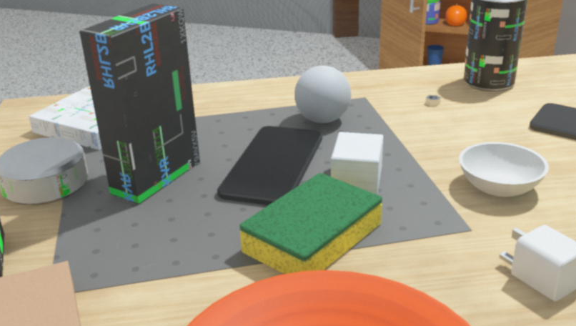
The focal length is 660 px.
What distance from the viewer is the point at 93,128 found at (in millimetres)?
736

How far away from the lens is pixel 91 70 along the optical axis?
585 mm

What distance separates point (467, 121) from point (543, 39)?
1845 mm

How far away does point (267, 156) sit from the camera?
2.278 ft

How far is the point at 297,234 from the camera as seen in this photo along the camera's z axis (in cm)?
53.3

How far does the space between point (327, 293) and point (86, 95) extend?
468 millimetres

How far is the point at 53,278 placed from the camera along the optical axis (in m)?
0.506

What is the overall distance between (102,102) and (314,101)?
0.806 feet

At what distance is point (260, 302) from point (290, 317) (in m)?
0.025

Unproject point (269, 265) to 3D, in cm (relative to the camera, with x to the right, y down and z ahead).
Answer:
(-1.5, 8.4, 54.2)

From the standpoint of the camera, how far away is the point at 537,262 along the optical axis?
496 mm

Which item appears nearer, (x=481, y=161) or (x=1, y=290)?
(x=1, y=290)

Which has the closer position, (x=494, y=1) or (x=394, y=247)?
(x=394, y=247)

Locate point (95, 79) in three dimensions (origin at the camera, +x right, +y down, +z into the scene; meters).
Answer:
(-0.172, -0.074, 0.588)

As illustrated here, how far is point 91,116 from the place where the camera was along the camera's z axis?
2.508ft

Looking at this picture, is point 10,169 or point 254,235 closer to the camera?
point 254,235

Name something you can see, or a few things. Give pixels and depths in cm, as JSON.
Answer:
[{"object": "sponge", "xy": [311, 225], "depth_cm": 54.4}, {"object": "can", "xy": [494, 39], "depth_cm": 81.1}, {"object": "nut", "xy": [432, 100], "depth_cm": 81.1}, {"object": "plug", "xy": [548, 261], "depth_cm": 48.8}]

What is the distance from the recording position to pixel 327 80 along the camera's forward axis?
29.14 inches
